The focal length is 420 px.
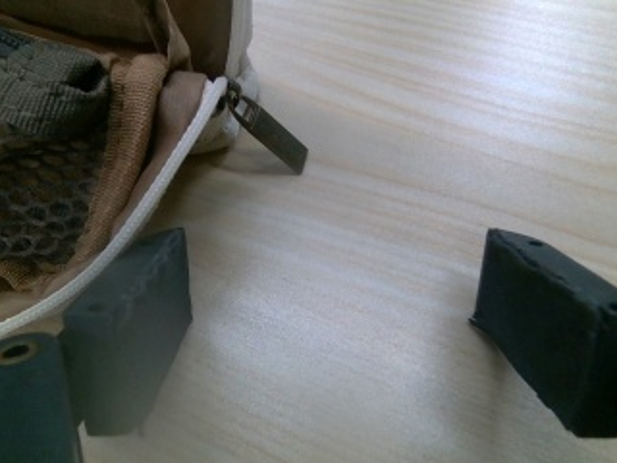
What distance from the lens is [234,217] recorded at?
127 millimetres

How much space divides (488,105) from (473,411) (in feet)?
0.340

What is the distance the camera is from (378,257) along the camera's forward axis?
0.121 meters

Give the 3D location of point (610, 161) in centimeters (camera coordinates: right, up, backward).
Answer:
(9.9, 2.3, -14.0)

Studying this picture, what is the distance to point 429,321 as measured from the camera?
0.114m

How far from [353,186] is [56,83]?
85 mm

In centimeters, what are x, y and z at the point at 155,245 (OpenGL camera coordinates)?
(-3.0, -0.3, -8.2)

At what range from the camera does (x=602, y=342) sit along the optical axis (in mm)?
62

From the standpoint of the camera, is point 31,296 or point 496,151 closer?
point 31,296

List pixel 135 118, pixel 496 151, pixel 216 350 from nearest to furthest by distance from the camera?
pixel 135 118 < pixel 216 350 < pixel 496 151

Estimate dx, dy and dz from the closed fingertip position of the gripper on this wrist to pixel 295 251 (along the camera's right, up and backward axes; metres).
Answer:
(-0.010, 0.001, -0.008)

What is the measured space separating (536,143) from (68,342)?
14.6 cm

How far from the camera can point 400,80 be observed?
0.155 meters

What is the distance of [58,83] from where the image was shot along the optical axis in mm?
72

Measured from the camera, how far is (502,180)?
13.5 centimetres

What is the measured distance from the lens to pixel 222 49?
0.323 ft

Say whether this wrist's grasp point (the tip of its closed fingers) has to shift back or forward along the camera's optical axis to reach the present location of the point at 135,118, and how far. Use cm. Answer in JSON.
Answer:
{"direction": "back", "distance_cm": 2.6}

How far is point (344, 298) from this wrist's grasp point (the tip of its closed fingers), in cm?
1.2

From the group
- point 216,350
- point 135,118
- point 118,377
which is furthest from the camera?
point 216,350

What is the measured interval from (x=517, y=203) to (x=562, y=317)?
0.228 ft

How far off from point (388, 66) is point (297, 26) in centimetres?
4.2

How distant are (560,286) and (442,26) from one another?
13.7 cm

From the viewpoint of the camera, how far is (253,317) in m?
0.111

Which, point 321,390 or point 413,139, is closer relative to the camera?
point 321,390

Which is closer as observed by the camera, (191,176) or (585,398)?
(585,398)

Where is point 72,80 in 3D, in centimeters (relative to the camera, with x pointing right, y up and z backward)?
(-4.4, 2.8, -7.6)

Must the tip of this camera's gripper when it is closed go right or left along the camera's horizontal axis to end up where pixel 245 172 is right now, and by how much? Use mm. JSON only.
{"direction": "left", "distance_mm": 26}
